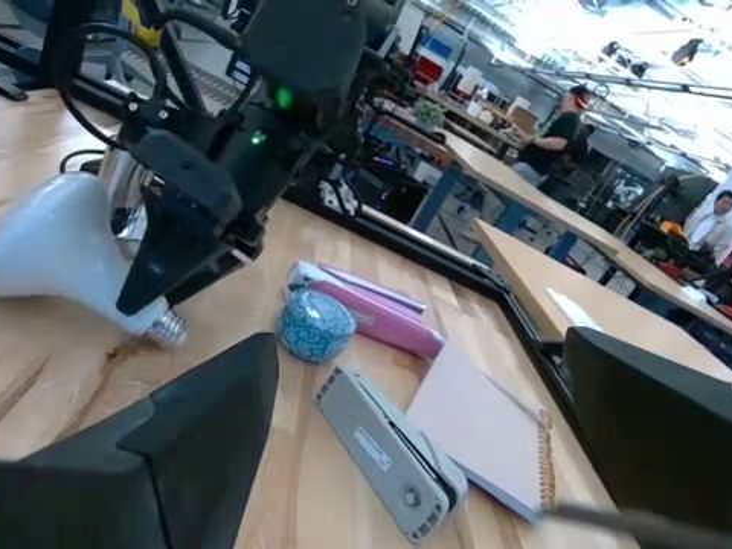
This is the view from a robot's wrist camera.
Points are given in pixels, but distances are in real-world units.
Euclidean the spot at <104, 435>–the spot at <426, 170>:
2750 mm
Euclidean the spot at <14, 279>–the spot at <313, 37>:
219 mm
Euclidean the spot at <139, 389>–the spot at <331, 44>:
231 mm
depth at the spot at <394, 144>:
2308 mm
